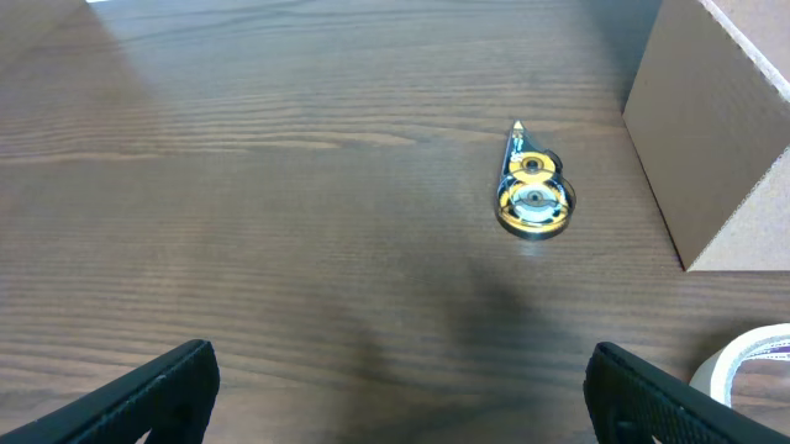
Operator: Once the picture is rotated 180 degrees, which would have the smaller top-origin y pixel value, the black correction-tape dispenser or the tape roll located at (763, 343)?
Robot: the tape roll
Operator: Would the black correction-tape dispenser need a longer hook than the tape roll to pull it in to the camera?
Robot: yes
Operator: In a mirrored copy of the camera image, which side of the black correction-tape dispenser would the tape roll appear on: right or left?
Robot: left
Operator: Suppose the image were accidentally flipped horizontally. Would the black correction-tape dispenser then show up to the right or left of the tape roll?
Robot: right
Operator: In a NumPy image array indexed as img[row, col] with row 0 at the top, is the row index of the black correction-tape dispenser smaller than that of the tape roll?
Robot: yes
